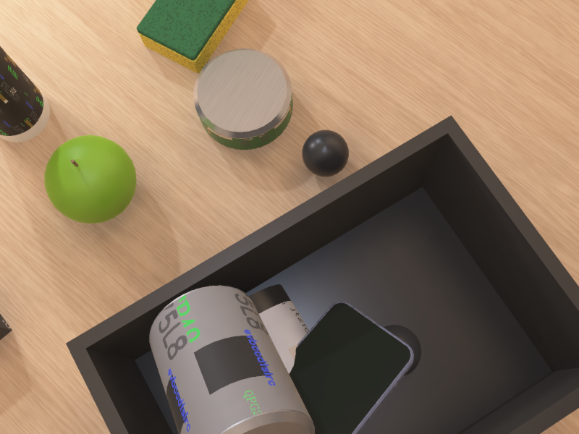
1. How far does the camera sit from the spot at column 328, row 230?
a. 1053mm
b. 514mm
b
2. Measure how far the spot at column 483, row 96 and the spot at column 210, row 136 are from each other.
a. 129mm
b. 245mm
b
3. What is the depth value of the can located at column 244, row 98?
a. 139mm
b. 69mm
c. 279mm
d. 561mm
d
